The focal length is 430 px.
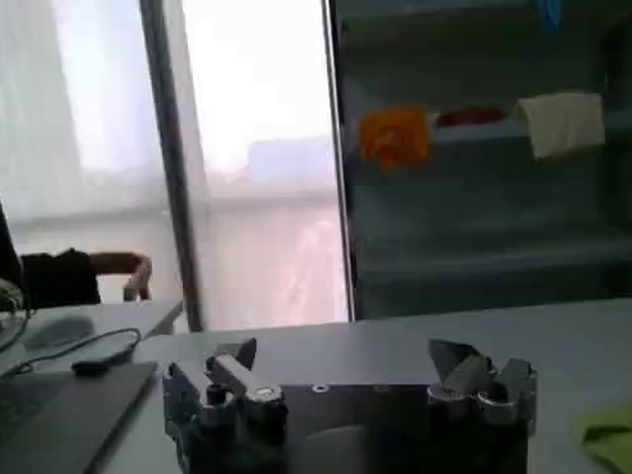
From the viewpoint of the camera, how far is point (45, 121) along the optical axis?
1.797 meters

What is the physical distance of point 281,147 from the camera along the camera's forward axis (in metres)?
1.730

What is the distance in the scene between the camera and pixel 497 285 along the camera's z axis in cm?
152.9

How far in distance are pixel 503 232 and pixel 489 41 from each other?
651mm

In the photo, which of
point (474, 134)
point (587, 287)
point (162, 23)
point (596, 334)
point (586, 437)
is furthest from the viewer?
point (162, 23)

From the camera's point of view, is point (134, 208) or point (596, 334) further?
point (134, 208)

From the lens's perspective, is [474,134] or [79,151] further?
[79,151]

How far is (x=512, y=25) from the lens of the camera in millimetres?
1325

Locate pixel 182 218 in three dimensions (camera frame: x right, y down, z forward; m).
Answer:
(-0.570, -0.079, 1.814)

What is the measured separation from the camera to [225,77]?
1707 millimetres

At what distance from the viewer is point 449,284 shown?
1.540 m

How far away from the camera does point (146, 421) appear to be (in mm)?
437

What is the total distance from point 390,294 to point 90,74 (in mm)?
1502

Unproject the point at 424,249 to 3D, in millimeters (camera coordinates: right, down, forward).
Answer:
(342, 39, 1340)

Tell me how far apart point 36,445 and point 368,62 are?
1.425m

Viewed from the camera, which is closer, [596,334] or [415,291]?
[596,334]

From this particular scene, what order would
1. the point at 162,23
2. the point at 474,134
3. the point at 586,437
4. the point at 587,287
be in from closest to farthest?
the point at 586,437 → the point at 474,134 → the point at 587,287 → the point at 162,23

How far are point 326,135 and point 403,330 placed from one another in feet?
4.006

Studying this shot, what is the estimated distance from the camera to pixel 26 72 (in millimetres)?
1763

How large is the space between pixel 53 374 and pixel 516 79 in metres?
1.572

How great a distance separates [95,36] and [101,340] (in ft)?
5.027

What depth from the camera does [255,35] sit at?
1.663 m

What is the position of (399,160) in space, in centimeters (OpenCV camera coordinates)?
(22.3, -20.3, 113.1)
